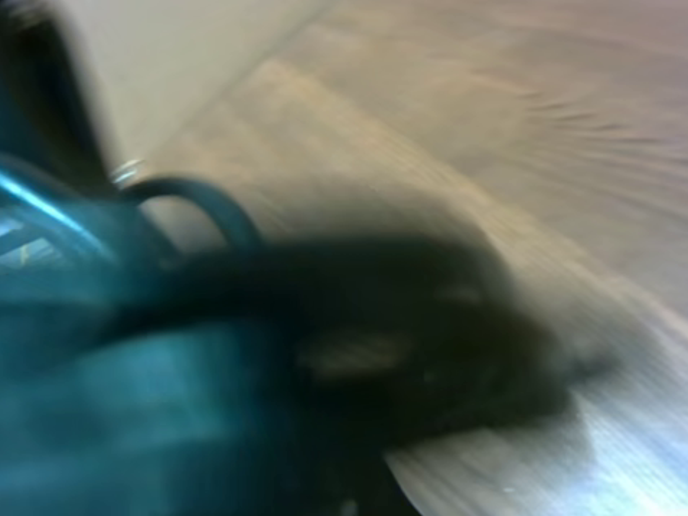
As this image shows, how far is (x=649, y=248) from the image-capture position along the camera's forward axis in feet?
1.151

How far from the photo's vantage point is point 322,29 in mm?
782

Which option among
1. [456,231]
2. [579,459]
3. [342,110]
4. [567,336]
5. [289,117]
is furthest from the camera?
[289,117]

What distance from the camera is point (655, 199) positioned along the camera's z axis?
1.212ft

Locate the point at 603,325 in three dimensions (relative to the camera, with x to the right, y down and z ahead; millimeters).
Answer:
(184, 47, 336)

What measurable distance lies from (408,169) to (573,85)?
0.180 meters

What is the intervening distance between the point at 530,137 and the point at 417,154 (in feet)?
0.377

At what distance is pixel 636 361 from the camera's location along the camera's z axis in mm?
314

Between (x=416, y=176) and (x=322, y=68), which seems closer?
(x=416, y=176)

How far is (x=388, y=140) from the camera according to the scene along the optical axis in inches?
21.54

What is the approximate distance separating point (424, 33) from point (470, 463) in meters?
0.549

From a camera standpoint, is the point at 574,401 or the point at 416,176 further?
the point at 416,176

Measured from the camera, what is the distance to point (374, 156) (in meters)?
0.544

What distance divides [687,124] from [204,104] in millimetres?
699

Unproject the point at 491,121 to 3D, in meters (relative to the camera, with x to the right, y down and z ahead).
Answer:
(0.154, -0.143, 0.493)

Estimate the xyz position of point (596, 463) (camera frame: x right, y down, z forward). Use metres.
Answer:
(0.156, 0.127, 0.293)

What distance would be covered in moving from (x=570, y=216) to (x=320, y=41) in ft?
1.767

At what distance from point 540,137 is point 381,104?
8.40 inches

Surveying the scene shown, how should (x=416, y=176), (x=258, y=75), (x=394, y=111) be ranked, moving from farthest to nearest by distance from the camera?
(x=258, y=75) > (x=394, y=111) > (x=416, y=176)

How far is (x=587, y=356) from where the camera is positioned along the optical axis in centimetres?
32.9

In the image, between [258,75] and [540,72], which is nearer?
[540,72]

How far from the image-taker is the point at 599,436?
11.83 inches

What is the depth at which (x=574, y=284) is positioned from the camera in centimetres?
36.0
